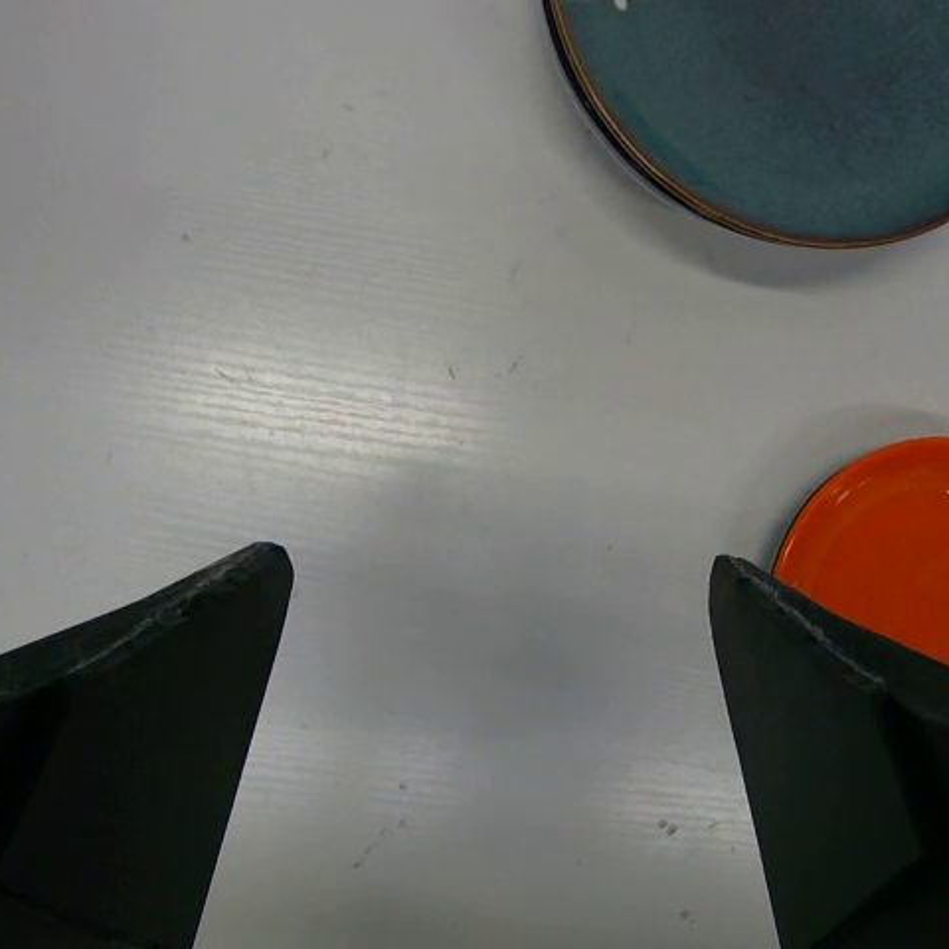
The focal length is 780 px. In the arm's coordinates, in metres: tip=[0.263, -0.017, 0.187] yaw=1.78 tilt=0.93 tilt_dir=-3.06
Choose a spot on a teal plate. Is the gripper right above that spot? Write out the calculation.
Teal plate: at (813, 101)
Going straight down, the gripper lands at: (444, 535)
Gap right in the image ≈ 0.146 m
Gap up in the image ≈ 0.179 m
Image right, in the arm's axes = (cos(yaw), sin(yaw)) = (cos(1.78), sin(1.78)) = (-0.208, 0.978)
Image up, in the arm's axes = (-sin(yaw), cos(yaw)) = (-0.978, -0.208)
Move = gap right × image right + gap up × image up = 0.146 × (-0.208, 0.978) + 0.179 × (-0.978, -0.208) = (-0.205, 0.106) m
New position = tip + move = (0.263, -0.017) + (-0.205, 0.106) = (0.058, 0.089) m
Distance to move = √((-0.205)² + 0.106²) = 0.231 m
Lined up (within 0.02 m)? 0.231 ≥ 0.02, so no
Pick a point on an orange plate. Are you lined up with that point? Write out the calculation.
Orange plate: at (936, 564)
Going straight down, the gripper lands at: (444, 535)
Gap right in the image ≈ 0.221 m
Gap up in the image ≈ -0.013 m
Image right, in the arm's axes = (cos(yaw), sin(yaw)) = (cos(1.78), sin(1.78)) = (-0.208, 0.978)
Image up, in the arm's axes = (-sin(yaw), cos(yaw)) = (-0.978, -0.208)
Move = gap right × image right + gap up × image up = 0.221 × (-0.208, 0.978) + (-0.013) × (-0.978, -0.208) = (-0.033, 0.219) m
New position = tip + move = (0.263, -0.017) + (-0.033, 0.219) = (0.230, 0.202) m
Distance to move = √((-0.033)² + 0.219²) = 0.221 m
Lined up (within 0.02 m)? 0.221 ≥ 0.02, so no
